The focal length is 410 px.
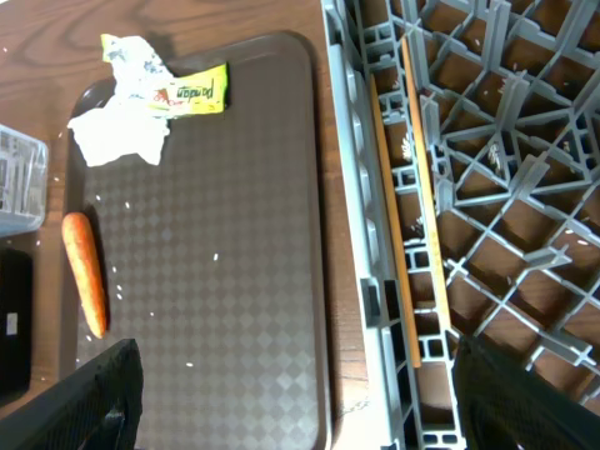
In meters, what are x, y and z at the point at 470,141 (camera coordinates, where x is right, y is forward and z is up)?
(0.135, 0.320, 0.066)

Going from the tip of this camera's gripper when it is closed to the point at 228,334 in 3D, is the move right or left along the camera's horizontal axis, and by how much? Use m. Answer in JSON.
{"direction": "left", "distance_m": 0.066}

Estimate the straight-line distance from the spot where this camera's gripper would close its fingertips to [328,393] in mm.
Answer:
260

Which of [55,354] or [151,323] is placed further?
[55,354]

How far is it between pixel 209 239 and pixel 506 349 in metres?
0.271

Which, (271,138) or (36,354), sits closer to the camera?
(271,138)

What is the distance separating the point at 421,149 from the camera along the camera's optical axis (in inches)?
12.52

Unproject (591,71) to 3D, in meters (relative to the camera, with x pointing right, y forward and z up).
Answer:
(0.218, 0.299, 0.114)

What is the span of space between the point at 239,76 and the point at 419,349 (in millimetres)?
307

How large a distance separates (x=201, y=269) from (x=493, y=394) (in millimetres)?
343

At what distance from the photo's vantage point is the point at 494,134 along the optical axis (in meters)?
0.311

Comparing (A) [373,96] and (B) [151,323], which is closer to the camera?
(A) [373,96]

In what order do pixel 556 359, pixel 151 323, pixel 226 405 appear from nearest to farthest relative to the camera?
pixel 556 359 → pixel 226 405 → pixel 151 323

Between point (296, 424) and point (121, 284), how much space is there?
229 millimetres

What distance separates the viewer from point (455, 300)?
313mm

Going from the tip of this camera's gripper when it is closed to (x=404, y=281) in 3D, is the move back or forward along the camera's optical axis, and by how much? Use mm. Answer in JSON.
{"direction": "forward", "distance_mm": 215}

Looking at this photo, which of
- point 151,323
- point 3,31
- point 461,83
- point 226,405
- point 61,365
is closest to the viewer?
point 461,83

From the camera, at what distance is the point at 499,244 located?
0.305 m

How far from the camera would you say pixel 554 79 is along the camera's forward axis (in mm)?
307

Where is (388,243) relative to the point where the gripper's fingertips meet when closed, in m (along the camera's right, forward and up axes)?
(0.066, 0.210, 0.021)

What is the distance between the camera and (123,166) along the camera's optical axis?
44.9cm

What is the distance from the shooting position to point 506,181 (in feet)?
0.975

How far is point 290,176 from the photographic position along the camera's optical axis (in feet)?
1.234

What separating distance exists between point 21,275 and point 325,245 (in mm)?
362

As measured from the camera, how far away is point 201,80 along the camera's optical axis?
0.420 m

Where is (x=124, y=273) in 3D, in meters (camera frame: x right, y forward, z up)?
(-0.185, 0.427, -0.051)

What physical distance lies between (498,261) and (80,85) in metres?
0.502
